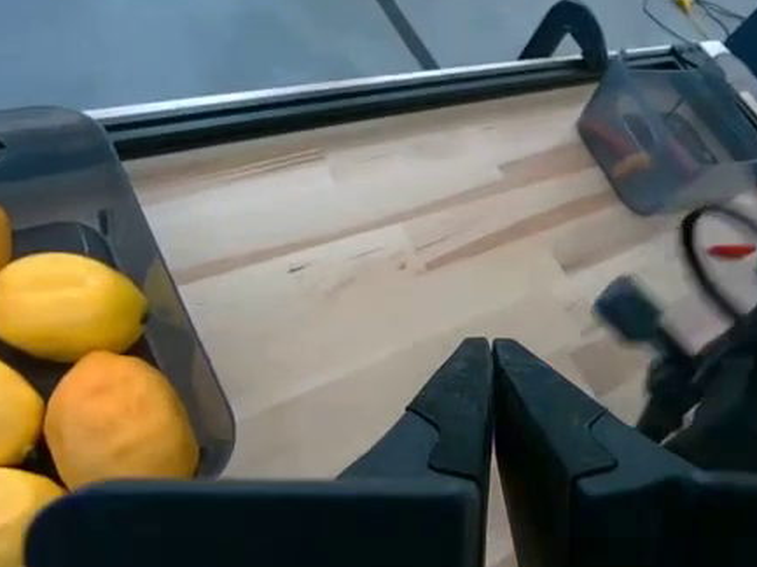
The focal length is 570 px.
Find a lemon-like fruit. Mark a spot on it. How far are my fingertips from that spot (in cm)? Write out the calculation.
Where the fingertips would meet: at (496, 367), depth: about 11.0 cm
Lemon-like fruit: at (62, 307), depth: about 25.7 cm
Ahead = object depth - fingertip depth = 25.7 - 11.0 = 14.7 cm
Right of the fingertips: about -18.5 cm
Down from the fingertips: about -0.1 cm
Straight-line distance = sqrt(ahead^2 + right^2 + down^2) = sqrt(14.7^2 + (-18.5)^2 + (-0.1)^2) = 23.6 cm
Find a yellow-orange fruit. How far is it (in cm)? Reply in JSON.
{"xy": [119, 436], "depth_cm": 23.0}
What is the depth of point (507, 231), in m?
0.454
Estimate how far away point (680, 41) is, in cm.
279.4
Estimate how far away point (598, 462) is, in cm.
6.1
